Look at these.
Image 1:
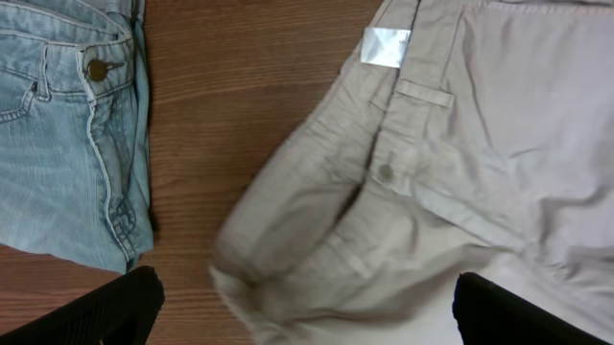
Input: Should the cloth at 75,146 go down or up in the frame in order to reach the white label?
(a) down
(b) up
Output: b
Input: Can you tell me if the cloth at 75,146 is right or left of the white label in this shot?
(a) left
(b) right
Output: a
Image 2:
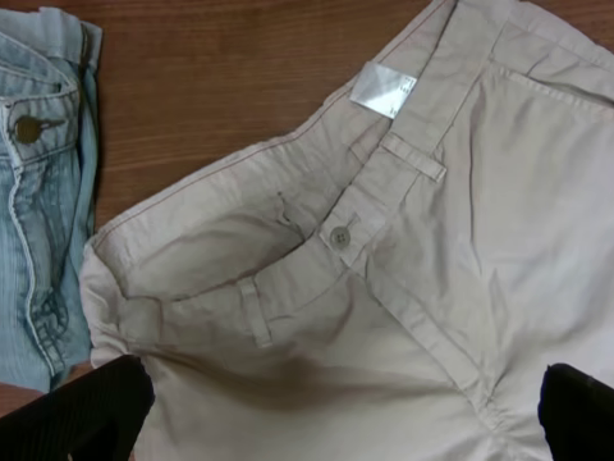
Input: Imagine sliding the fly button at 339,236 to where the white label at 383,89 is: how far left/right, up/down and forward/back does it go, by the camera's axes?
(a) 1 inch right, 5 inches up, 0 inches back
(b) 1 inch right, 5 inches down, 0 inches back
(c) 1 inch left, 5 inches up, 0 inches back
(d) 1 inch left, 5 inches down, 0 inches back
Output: a
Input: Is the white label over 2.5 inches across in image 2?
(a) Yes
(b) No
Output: b
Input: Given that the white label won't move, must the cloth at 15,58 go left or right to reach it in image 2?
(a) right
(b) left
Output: a
